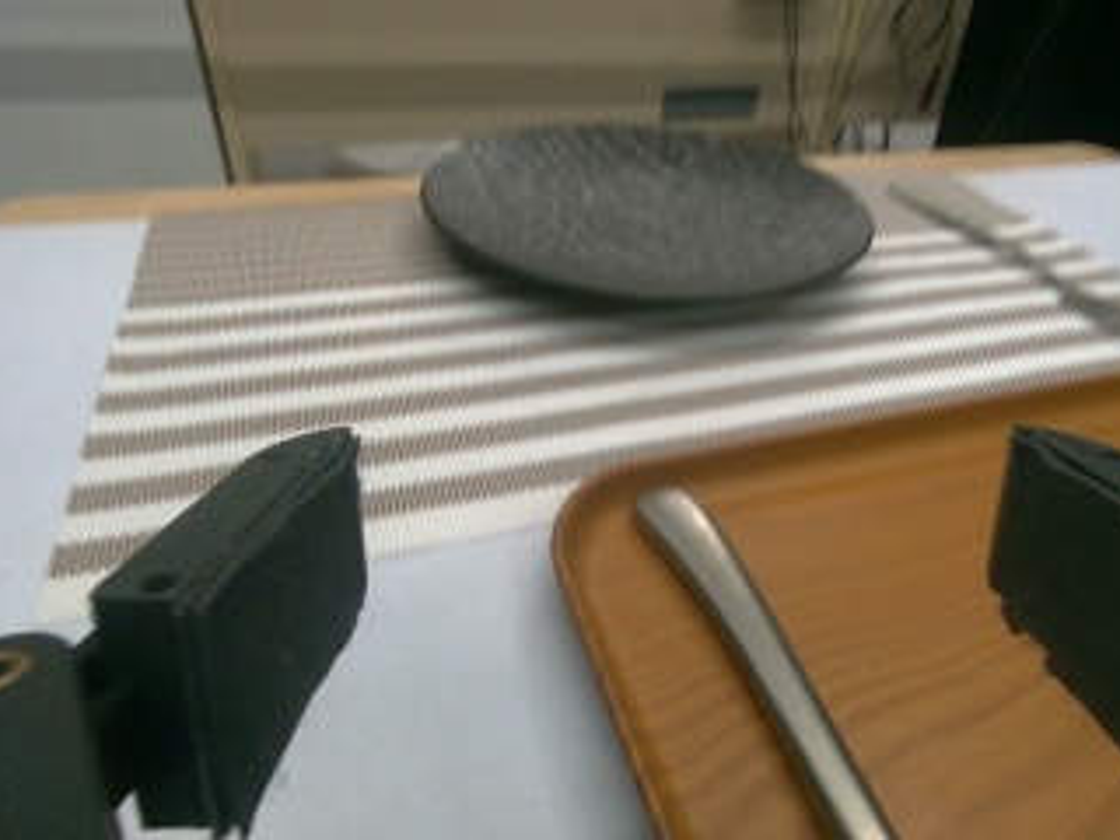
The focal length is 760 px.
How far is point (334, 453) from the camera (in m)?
0.09
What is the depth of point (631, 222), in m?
0.36
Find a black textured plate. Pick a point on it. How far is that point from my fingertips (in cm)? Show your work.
Where the fingertips would meet: pixel (661, 468), depth ~ 11.4 cm
Black textured plate: pixel (635, 211), depth ~ 37.2 cm
Ahead = object depth - fingertip depth = 37.2 - 11.4 = 25.8 cm
Right of the fingertips ~ 0.9 cm
Down from the fingertips ~ -10.9 cm
Total distance = sqrt(ahead**2 + right**2 + down**2) = sqrt(25.8**2 + 0.9**2 + (-10.9)**2) = 28.0 cm
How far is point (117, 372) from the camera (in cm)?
25.1
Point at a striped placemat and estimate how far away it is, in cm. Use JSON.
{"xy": [309, 323], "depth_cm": 28.3}
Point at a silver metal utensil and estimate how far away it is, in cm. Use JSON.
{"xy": [680, 526], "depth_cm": 20.0}
